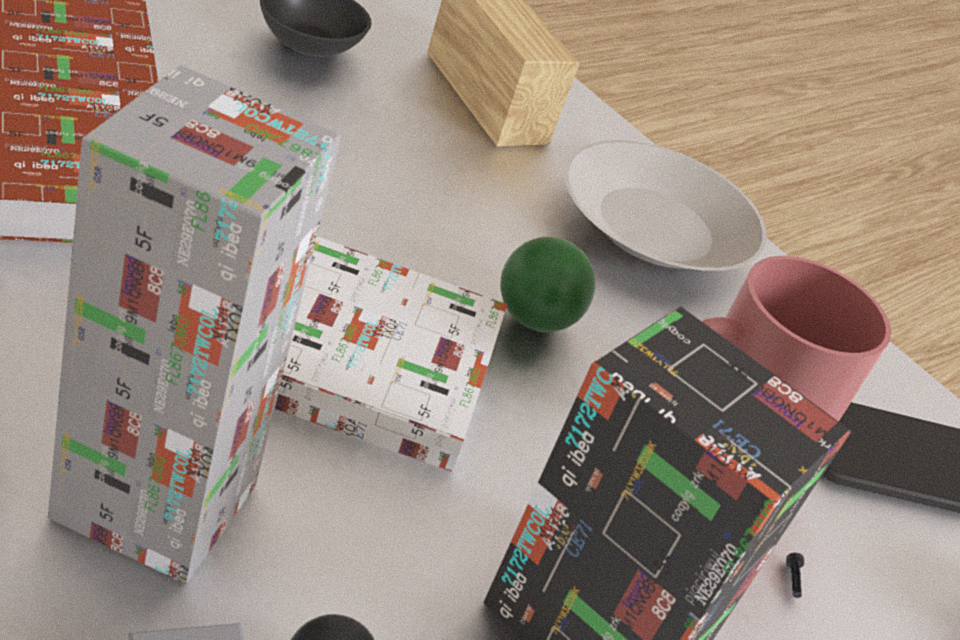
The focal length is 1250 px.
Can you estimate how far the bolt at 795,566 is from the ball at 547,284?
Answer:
roughly 205 mm
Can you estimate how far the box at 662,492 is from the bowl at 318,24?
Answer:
roughly 583 mm
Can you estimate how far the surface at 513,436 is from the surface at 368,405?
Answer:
roughly 90 mm
